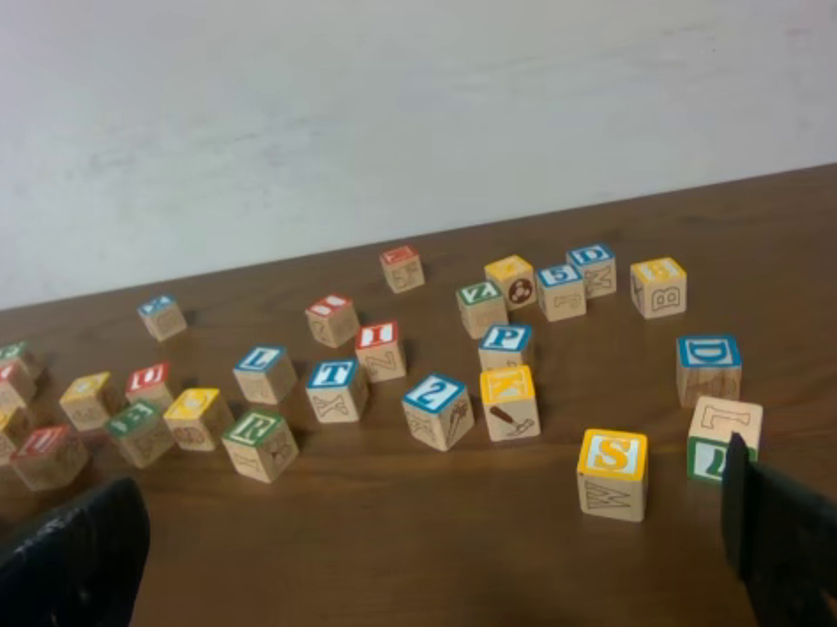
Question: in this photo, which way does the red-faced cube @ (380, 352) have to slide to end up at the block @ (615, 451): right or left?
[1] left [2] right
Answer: 2

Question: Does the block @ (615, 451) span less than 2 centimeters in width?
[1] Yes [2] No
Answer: 2

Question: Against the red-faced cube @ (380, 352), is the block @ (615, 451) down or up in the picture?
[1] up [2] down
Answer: 2

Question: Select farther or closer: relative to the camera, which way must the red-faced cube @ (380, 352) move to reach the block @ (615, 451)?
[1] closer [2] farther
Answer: 1

